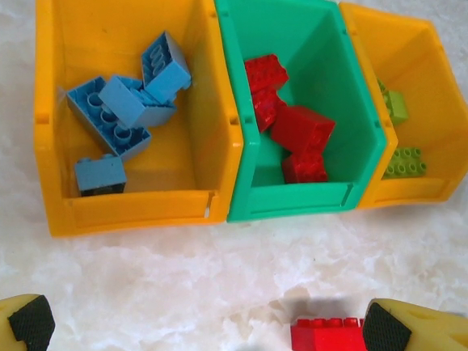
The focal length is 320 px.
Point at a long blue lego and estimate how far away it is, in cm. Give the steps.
Pixel: (122, 141)
Endpoints: (78, 86), (137, 154)
Apparent size = √((137 − 78)² + (154 − 86)²) = 90 px
Physical size ≈ 6.8 cm
Depth = focal length × physical size / apparent size = 320 × 6.8 / 90 = 24.2 cm
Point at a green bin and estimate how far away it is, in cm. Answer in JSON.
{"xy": [303, 31], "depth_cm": 29.5}
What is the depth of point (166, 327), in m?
0.231
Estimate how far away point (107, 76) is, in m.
0.276
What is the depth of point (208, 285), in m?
0.250
